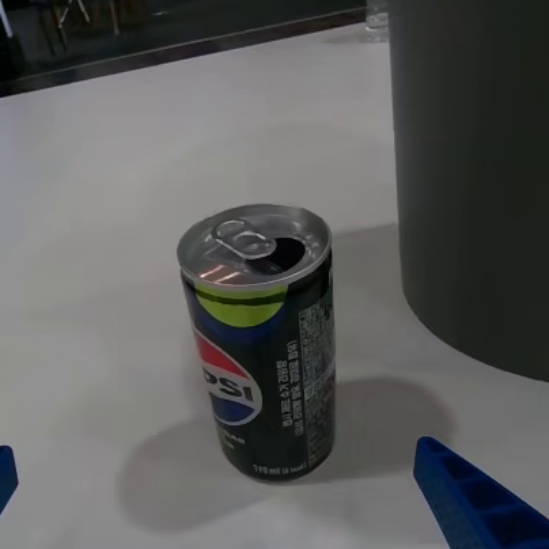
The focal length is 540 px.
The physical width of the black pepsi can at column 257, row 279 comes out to 4.9 centimetres.
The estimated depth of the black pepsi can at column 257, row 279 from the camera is 16.9 centimetres.
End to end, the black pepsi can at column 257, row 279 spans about 11.4 centimetres.
